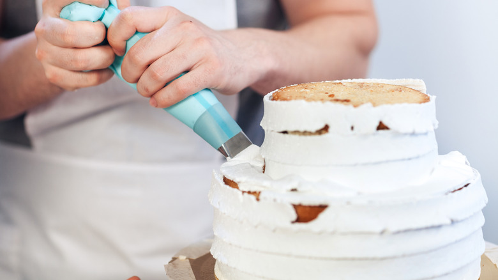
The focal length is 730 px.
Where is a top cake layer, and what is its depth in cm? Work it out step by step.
Position in the image: (355, 110)
Opposite edges: (265, 108), (435, 105)
Apparent span = √((435 − 265)² + (108 − 105)²) = 170 px
Real span ≈ 16.0 cm
Depth = focal length × real span / apparent span = 730 × 16.0 / 170 = 68.7 cm
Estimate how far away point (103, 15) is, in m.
0.82
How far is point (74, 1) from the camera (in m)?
0.81
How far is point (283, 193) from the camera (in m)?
0.67
